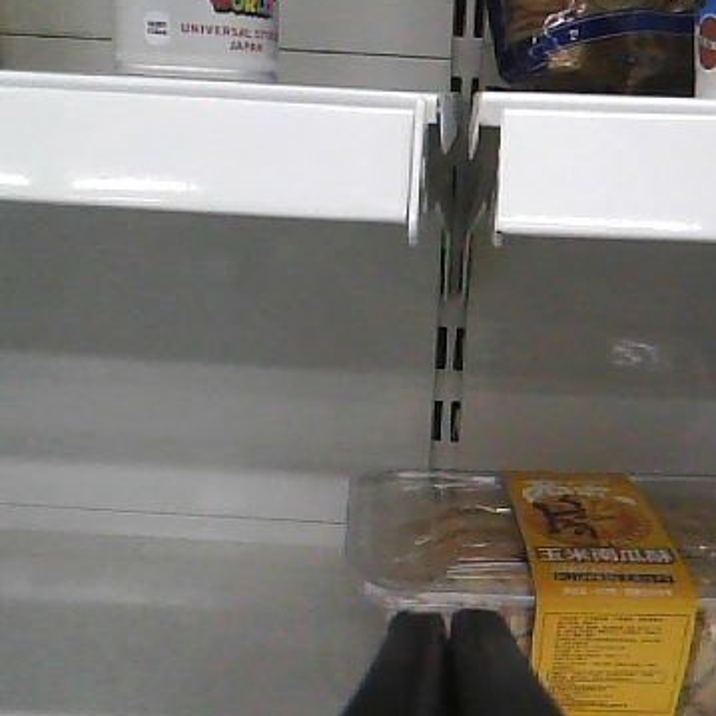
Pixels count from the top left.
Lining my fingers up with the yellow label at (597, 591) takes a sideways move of 0.07 meters to the right.
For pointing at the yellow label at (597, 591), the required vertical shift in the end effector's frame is down.
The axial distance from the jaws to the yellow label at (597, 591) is 0.28 meters.
